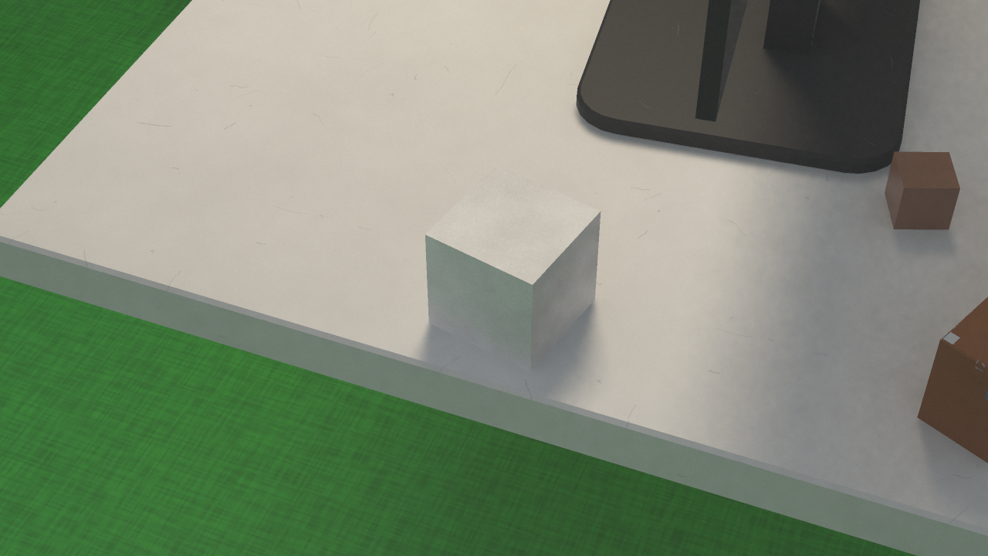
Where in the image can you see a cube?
(922, 191)

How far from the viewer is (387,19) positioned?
0.89m

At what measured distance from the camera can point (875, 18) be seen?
0.87 meters

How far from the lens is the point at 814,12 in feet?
2.71

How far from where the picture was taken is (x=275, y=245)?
75.4 cm

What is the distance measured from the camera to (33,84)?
7.551 feet

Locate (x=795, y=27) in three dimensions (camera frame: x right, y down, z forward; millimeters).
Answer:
(161, -134, 836)

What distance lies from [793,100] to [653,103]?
7.4 cm

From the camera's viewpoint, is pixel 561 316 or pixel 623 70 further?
pixel 623 70

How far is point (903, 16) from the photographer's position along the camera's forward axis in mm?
872

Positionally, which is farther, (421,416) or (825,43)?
(421,416)

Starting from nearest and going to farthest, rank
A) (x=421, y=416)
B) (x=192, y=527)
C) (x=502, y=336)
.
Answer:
(x=502, y=336) → (x=192, y=527) → (x=421, y=416)

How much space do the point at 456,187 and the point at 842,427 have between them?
0.756ft

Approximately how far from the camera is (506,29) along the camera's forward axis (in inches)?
34.65

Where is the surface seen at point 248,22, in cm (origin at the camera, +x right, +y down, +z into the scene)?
(-13.9, -14.5, 88.5)

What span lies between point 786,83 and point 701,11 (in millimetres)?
76

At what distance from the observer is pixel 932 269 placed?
74.3cm

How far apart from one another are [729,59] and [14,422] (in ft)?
4.65
